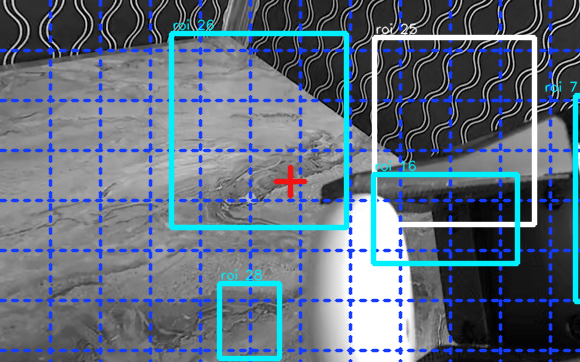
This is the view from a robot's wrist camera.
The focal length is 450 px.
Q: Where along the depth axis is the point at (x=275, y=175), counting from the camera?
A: 64.6cm
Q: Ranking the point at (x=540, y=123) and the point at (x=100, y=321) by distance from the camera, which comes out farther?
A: The point at (x=100, y=321)
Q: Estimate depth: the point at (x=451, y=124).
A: 74.6cm
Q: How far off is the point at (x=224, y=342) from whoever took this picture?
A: 45.0cm
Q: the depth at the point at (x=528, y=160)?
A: 12.6cm
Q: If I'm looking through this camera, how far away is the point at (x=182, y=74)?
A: 76.1cm
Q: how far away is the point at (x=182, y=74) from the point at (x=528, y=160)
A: 69.2cm
